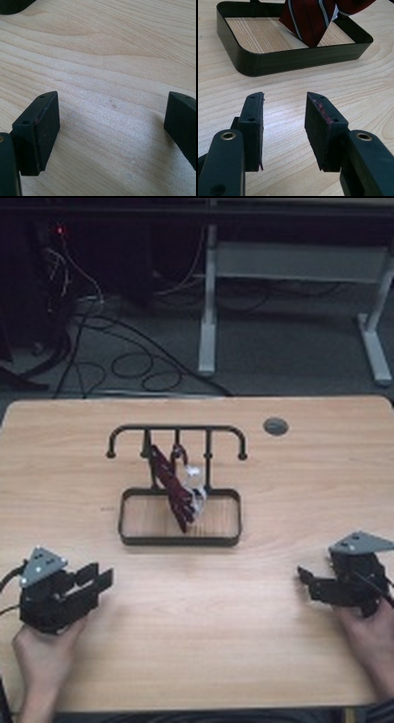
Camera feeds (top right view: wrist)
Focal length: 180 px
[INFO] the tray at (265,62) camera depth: 17.4cm
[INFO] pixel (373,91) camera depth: 24.6cm
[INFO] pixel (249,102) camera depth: 9.0cm
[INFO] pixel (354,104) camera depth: 21.6cm
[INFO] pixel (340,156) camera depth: 8.0cm
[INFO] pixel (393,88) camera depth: 26.7cm
